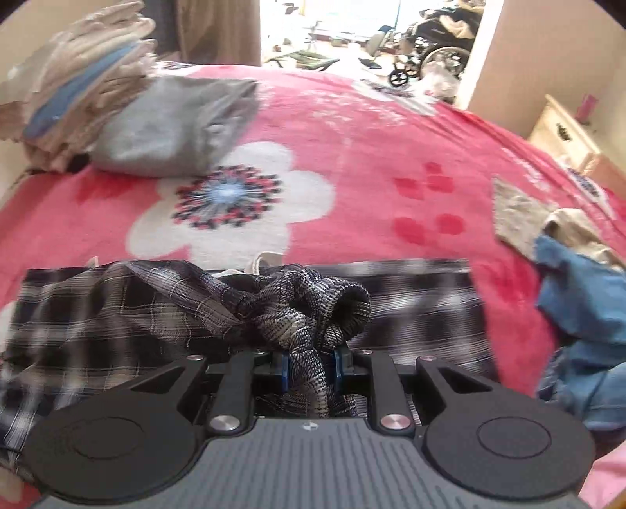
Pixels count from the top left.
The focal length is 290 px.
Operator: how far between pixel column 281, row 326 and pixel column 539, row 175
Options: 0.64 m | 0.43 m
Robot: 0.64 m
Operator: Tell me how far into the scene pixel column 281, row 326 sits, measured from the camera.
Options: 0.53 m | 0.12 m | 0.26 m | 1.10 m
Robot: 0.12 m
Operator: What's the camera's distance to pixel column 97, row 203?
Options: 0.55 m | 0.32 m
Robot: 0.32 m
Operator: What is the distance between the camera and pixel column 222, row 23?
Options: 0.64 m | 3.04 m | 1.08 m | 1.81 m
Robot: 1.08 m
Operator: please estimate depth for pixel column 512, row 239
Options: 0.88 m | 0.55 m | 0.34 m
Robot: 0.34 m
